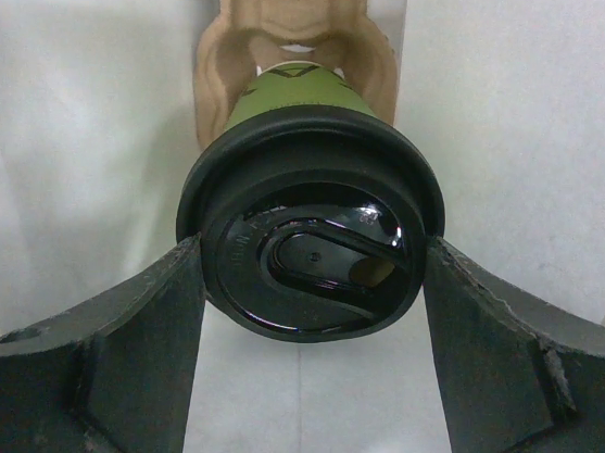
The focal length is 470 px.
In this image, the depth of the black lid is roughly 5 in.
